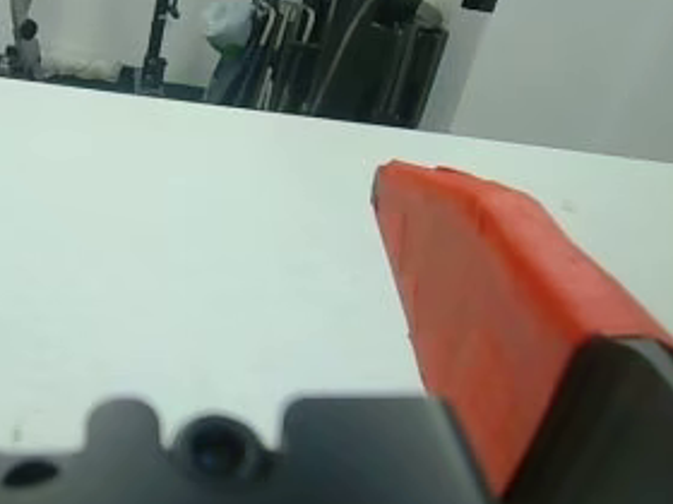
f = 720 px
> Which one is less deep in the scene, the point at (102,145) or the point at (573,85)?
Closer: the point at (102,145)
> Who's farther from the camera here, the point at (529,13) or the point at (85,229)?
My answer is the point at (529,13).
> Any idea how far the point at (529,13) is from the point at (85,229)? Round it.
My estimate is 10 feet.
> Along the viewing direction, how far away is the point at (587,68)? Round it.
Close to 11 feet.
> Find the depth of the point at (671,90). Round it.
Roughly 12 feet from the viewpoint.
> How far is the point at (222,193) away from the point at (587,68)? Round it.
I'd say 11 feet.
> Give me the direct distance from the point at (671,90) to the point at (102,145). Round it.
I get 11 feet.
